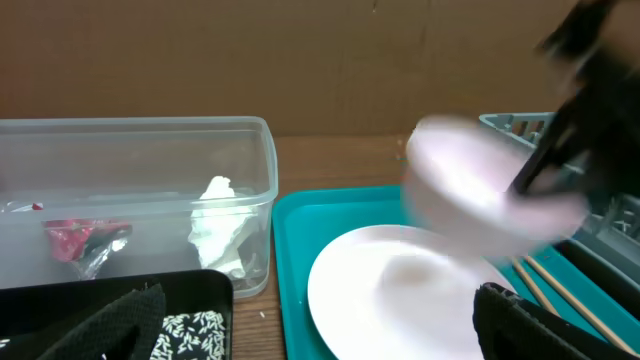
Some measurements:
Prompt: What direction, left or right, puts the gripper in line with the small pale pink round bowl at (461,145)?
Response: right

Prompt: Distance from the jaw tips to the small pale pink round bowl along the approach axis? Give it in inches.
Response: 7.6

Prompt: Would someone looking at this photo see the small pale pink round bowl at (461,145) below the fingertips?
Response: no

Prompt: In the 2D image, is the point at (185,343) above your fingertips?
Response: no

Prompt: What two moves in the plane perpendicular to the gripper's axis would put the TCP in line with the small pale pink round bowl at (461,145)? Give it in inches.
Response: right by 4.8, down by 0.9

